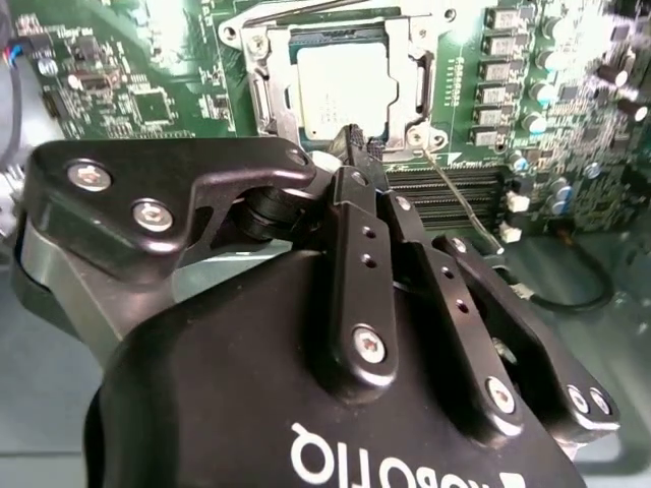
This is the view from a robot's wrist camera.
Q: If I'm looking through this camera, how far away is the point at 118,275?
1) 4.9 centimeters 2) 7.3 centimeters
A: 2
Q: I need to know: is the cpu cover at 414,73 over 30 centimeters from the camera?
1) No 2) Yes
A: 1
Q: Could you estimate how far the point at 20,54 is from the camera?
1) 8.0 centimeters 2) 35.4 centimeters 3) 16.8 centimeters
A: 3
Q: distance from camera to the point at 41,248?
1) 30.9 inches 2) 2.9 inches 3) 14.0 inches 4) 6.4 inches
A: 2
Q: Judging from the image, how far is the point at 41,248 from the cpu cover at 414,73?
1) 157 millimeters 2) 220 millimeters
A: 1
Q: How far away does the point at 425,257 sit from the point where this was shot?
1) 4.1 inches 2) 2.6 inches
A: 1
